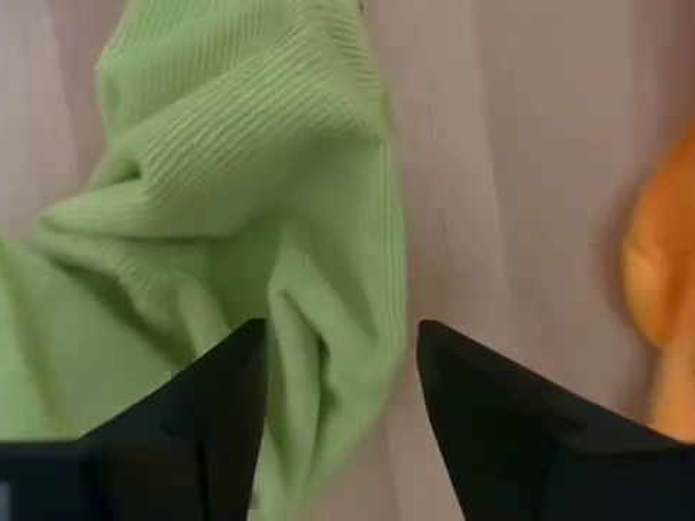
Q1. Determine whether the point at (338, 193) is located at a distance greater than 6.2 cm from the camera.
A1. yes

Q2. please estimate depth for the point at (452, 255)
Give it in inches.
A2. 6.1 in

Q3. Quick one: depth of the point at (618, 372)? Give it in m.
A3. 0.156 m

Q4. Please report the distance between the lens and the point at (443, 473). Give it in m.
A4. 0.163 m

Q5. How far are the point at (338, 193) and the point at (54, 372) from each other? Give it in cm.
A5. 10.0 cm

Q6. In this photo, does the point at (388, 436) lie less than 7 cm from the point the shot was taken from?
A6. no

